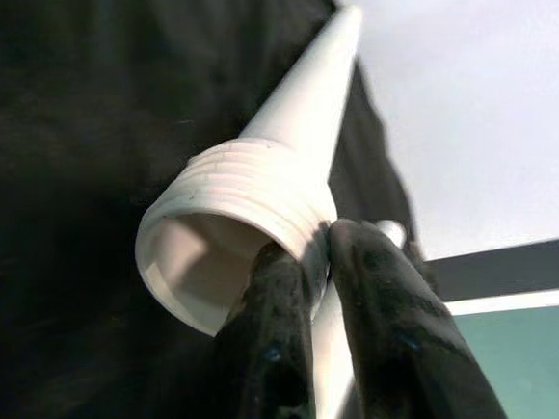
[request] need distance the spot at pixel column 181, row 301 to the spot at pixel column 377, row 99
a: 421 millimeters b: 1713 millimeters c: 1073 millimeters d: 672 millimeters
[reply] a
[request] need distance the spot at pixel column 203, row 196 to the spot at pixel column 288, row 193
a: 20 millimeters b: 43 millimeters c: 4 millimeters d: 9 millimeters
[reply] a
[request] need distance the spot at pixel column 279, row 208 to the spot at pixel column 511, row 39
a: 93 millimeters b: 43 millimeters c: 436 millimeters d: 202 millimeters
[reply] c
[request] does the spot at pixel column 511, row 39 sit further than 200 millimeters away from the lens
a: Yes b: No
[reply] a
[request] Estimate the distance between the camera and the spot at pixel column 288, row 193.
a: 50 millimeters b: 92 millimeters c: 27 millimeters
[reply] b
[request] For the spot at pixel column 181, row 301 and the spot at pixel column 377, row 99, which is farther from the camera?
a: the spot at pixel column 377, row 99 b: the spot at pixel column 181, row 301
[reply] a
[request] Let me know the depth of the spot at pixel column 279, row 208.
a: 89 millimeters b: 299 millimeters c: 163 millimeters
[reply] a
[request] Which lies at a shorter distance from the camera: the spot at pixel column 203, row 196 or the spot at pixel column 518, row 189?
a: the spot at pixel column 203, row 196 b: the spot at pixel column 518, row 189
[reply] a
